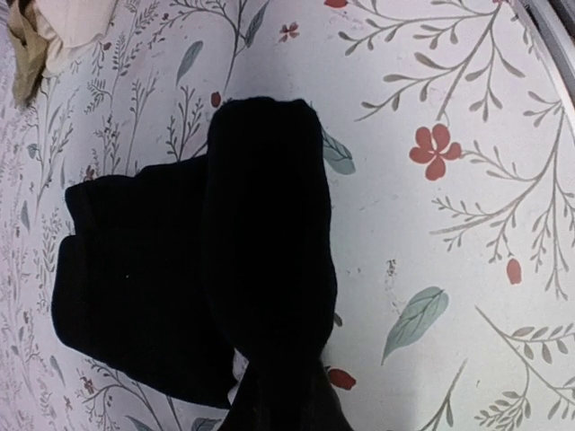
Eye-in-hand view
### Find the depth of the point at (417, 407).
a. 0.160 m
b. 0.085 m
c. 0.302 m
b

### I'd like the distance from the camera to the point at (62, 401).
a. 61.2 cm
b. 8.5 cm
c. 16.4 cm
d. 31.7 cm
c

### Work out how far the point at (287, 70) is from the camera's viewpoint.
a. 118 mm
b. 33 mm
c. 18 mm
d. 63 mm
a

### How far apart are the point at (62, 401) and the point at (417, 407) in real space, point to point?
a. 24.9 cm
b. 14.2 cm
a

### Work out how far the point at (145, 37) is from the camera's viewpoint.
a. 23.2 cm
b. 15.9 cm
b

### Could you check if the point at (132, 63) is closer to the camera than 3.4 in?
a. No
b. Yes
a

